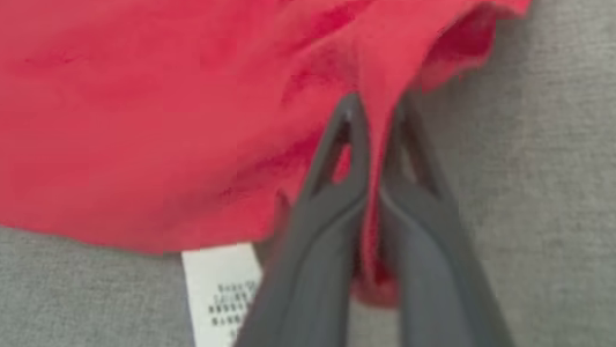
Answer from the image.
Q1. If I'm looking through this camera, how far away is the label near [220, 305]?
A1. The label near [220, 305] sits 16 centimetres from the camera.

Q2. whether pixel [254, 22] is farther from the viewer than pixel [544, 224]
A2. Yes.

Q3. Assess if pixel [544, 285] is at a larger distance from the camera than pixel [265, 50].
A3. No.

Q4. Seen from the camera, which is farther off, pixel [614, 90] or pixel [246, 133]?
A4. For pixel [614, 90] versus pixel [246, 133], the deeper object is pixel [246, 133].

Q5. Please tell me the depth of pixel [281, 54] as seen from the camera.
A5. The camera is separated from pixel [281, 54] by 18 centimetres.

